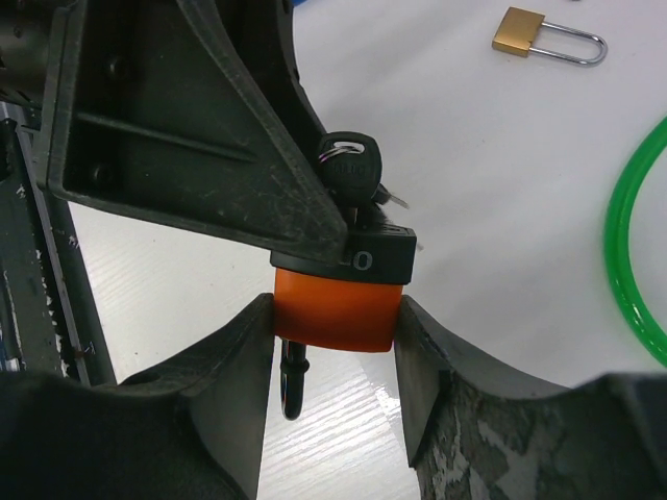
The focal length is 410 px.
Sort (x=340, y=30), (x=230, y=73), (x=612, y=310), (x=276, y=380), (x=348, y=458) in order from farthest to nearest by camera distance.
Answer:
(x=340, y=30), (x=276, y=380), (x=348, y=458), (x=612, y=310), (x=230, y=73)

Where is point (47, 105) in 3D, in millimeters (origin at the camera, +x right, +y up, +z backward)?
(-75, 39, -105)

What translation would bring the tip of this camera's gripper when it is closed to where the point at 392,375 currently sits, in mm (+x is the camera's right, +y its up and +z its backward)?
(37, -62, -122)

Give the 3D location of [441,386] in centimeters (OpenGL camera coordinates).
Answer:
(2.0, -2.6, -7.9)

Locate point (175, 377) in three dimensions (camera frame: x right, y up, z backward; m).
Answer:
(-0.030, -0.023, -0.074)

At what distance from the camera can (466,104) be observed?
11.70 inches

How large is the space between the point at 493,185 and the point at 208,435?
258 millimetres

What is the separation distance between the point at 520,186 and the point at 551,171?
2.2cm

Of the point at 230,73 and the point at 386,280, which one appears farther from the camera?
the point at 386,280

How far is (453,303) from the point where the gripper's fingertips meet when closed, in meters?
0.145

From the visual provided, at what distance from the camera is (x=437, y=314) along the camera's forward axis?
0.893 ft

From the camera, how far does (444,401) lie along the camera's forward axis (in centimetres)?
7.7

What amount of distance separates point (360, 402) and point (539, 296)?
0.135 metres

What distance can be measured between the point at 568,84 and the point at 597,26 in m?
0.048

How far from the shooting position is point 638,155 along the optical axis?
0.251 meters

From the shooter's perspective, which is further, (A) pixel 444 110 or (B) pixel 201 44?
(A) pixel 444 110

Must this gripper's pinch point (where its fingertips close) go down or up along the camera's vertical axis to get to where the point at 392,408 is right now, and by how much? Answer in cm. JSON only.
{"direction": "down", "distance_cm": 8.3}

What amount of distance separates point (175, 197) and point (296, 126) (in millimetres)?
71

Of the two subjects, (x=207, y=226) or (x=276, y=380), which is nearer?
(x=207, y=226)

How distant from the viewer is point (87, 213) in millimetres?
379

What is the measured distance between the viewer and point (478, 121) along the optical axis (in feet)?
0.959

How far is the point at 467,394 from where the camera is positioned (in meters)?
0.065

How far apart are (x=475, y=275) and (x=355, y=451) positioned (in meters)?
0.141

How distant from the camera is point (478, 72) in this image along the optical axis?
0.984ft

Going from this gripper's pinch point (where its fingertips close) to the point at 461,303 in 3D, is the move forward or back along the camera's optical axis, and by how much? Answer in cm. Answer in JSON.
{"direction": "forward", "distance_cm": 12.0}

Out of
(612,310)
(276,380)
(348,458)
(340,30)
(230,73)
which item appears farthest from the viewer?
(340,30)

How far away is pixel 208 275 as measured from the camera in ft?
1.074
